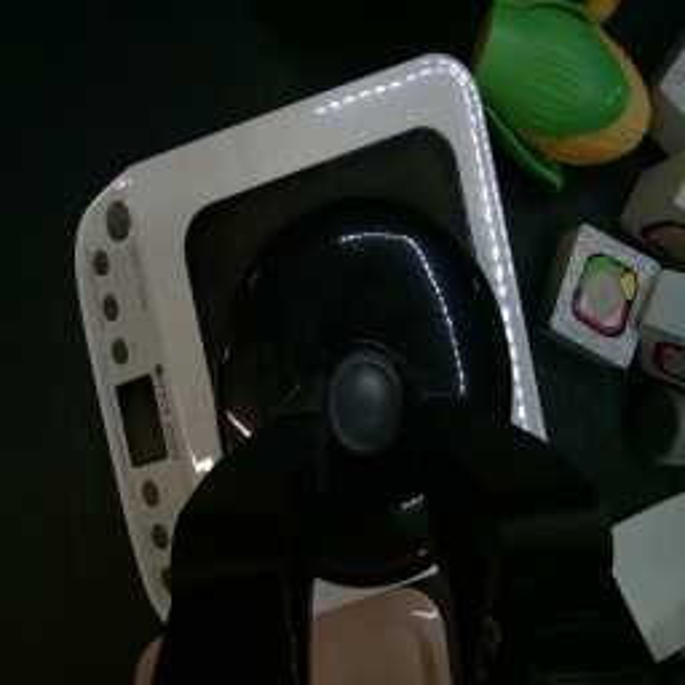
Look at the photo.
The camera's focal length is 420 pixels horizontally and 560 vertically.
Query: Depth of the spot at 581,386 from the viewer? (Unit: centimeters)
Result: 20.9 centimeters
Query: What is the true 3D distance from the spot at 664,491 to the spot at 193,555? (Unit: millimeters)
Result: 233 millimeters
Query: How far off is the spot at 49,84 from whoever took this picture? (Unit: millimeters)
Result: 207 millimeters
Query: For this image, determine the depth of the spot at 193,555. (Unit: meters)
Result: 0.071 meters
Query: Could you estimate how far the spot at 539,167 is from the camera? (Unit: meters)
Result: 0.199 meters
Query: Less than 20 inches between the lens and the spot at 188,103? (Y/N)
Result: Y
